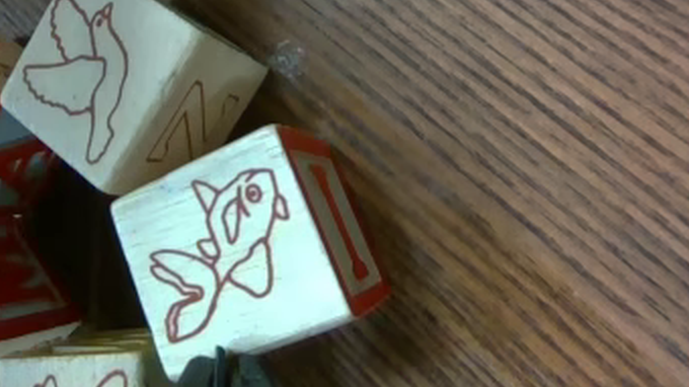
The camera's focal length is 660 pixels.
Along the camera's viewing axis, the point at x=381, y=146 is 0.120 meters out.
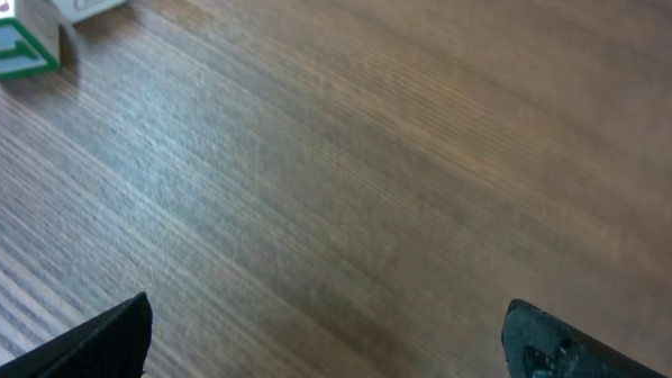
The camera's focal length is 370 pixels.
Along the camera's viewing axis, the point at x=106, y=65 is 0.170 meters out.
